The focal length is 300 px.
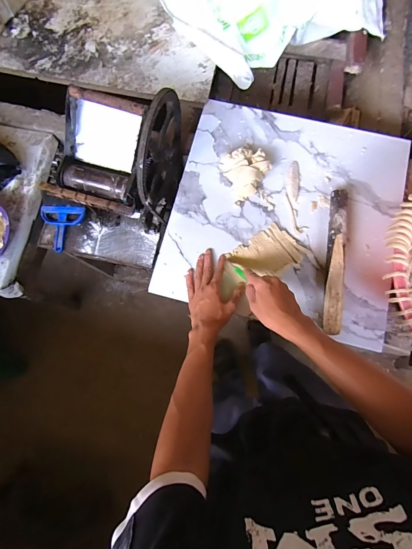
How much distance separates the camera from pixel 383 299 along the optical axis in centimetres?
61.7

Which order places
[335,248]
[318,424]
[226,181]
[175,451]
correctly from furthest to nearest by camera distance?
1. [226,181]
2. [335,248]
3. [318,424]
4. [175,451]

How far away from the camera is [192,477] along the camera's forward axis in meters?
0.333

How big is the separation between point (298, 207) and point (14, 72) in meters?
1.082

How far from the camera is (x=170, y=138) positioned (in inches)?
31.47

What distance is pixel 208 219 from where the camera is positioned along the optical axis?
0.666 meters

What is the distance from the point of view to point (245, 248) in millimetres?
648

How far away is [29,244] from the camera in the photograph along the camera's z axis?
967 millimetres

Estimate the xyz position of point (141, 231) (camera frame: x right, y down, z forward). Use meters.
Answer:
(-0.196, -0.132, 0.902)

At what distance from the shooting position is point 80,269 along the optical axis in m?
1.493

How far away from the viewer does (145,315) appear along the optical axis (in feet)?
4.934

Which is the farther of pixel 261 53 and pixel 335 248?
pixel 261 53

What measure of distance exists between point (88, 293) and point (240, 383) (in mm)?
855

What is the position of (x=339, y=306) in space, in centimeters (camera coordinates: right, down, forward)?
(26.7, 6.4, 59.2)

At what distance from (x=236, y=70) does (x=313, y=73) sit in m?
0.453

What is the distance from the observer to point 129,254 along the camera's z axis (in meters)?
0.893

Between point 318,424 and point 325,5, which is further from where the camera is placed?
point 325,5

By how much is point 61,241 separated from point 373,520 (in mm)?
920

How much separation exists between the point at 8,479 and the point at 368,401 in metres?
1.478

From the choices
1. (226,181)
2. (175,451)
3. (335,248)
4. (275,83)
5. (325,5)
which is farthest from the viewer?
(275,83)

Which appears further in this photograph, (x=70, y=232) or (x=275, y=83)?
(x=275, y=83)

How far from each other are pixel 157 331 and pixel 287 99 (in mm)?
1191

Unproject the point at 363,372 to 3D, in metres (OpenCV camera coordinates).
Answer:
(0.210, 0.130, 0.394)
